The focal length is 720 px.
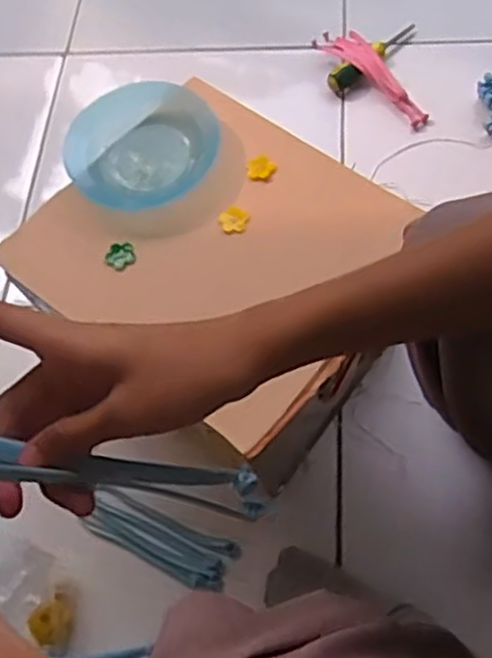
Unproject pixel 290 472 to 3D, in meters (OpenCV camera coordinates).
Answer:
(0.048, 0.142, 0.731)

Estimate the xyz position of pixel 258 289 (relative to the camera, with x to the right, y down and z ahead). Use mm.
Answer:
(11, -33, 571)

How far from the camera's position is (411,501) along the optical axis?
0.71 meters

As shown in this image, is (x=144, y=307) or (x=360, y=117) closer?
(x=144, y=307)

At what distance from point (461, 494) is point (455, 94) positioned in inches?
19.39

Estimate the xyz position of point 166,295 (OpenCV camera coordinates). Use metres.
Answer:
(-0.061, -0.029, 0.578)

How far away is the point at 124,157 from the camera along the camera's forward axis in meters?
0.61

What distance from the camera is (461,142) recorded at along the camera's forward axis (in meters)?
0.85

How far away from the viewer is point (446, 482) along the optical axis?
708mm

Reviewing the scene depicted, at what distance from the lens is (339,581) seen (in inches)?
26.40

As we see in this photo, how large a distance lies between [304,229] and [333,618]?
293 millimetres

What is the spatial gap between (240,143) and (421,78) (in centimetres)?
38.9

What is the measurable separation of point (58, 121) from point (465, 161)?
1.810 feet

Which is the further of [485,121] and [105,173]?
[485,121]

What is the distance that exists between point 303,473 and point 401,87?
0.49 m

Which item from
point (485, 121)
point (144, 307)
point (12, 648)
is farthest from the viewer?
point (485, 121)

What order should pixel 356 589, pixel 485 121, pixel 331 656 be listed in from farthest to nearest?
pixel 485 121 → pixel 356 589 → pixel 331 656

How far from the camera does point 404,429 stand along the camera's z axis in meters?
0.72

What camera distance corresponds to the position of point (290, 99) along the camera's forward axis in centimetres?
90.4

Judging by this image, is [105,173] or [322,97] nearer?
[105,173]

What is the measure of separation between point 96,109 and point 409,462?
44.4cm

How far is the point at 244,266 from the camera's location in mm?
573

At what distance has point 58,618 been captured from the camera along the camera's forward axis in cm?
70.2
